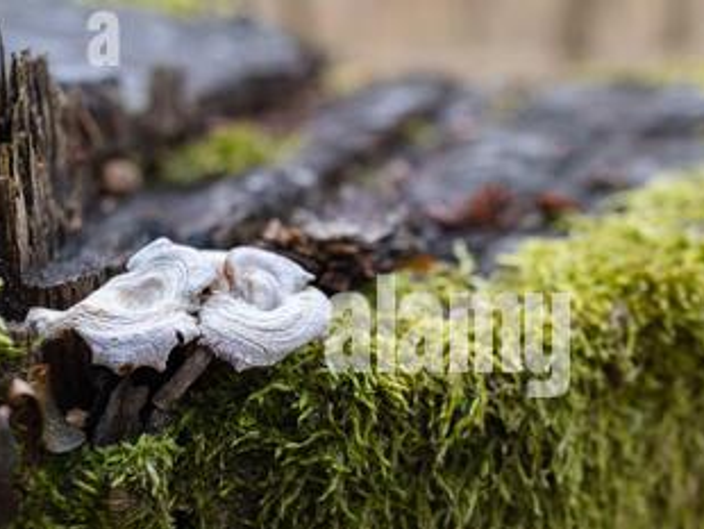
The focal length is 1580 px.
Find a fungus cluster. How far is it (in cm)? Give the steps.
Pixel: (173, 318)
Edges: (30, 384), (312, 275)
Size in the image = √((312 - 30)² + (384 - 275)²) = 302 px
Real size ≈ 5.4 cm
Distance from the camera = focal length · real size / size in the image = 1580 · 5.4 / 302 = 28.3 cm
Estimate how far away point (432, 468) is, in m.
0.305
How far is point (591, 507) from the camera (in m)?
0.338
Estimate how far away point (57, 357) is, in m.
0.285
